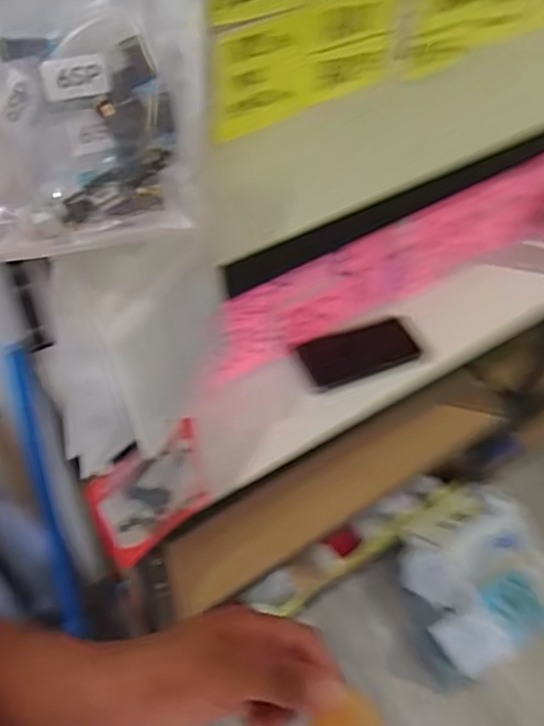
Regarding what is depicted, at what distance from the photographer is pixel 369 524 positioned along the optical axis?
139.3 cm

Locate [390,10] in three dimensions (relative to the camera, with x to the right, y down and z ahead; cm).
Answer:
(10.0, -29.9, 53.7)

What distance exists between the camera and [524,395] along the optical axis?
52.09 inches

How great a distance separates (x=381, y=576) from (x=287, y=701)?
118.4cm

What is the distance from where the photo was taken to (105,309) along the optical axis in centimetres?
34.1

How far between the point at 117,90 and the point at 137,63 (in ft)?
0.043

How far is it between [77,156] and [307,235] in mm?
231

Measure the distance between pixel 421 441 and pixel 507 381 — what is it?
0.260 m

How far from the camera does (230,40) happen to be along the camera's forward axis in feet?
1.496

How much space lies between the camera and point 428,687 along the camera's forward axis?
4.496 feet

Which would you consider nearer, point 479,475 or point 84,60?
point 84,60

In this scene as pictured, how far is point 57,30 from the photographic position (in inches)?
8.83

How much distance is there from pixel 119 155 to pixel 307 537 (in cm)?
87.3

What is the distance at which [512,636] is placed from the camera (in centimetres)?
127.0

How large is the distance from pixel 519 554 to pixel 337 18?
4.061 feet

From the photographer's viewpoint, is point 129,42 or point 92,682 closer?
point 129,42

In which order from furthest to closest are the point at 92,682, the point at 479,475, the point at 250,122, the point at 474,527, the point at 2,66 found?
the point at 479,475 → the point at 474,527 → the point at 250,122 → the point at 92,682 → the point at 2,66

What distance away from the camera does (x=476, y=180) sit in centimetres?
55.0

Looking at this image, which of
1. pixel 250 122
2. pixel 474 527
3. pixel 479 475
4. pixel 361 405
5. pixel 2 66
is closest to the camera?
pixel 2 66

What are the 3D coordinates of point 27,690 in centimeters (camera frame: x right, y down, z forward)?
(-14.3, 19.1, 38.0)

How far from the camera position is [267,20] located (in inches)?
18.28

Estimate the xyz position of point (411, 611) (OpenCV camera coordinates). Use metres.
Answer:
(0.289, 0.517, 1.411)

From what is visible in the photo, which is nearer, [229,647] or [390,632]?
[229,647]
